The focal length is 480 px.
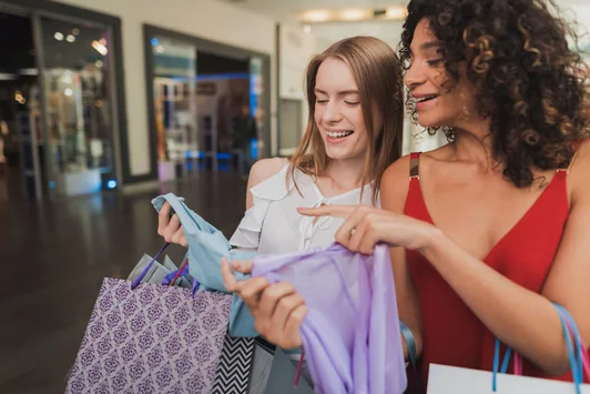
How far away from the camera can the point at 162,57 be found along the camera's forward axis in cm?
928

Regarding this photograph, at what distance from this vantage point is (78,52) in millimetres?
7776

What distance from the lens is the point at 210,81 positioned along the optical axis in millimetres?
14077

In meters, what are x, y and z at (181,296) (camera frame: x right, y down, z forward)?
(-0.25, 0.22, 1.06)

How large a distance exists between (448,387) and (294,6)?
11.2m

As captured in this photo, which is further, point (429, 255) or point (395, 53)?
point (395, 53)

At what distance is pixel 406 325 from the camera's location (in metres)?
1.05

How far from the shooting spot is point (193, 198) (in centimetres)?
763

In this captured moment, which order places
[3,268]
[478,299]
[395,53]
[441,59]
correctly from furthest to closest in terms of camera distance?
[3,268], [395,53], [441,59], [478,299]

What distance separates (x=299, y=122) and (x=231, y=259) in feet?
48.4

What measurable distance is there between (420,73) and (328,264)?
1.45 feet

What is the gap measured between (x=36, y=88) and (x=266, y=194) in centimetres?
821

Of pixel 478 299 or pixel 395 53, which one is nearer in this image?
pixel 478 299

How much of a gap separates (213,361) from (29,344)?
2.39 metres

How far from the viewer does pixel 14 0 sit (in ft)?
20.3

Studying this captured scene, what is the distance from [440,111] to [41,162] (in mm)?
14426

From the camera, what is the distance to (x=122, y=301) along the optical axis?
1.11 m

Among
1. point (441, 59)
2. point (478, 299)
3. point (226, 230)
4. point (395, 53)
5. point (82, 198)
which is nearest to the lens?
point (478, 299)

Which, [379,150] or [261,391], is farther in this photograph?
[379,150]

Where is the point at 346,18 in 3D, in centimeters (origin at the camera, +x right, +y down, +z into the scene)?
(131, -454, 1214)

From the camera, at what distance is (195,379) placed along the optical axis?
1.02 m

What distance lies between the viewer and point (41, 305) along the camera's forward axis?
11.2 ft

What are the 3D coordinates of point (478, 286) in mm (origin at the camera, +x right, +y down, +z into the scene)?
(297, 145, 768)
